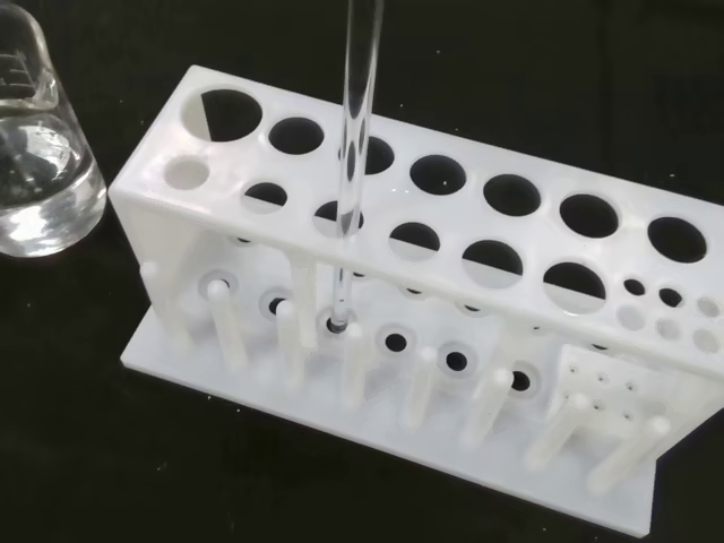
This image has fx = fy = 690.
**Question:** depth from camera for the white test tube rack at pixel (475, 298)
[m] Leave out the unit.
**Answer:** 0.230

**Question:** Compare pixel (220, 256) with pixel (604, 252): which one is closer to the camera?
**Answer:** pixel (604, 252)

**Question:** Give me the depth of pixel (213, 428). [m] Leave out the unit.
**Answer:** 0.294

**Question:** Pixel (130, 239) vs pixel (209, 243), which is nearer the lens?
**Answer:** pixel (130, 239)

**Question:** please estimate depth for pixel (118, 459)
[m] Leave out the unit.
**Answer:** 0.285

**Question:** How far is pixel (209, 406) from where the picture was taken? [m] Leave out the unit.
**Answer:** 0.299

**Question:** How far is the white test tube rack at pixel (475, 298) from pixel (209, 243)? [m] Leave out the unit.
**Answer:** 0.152

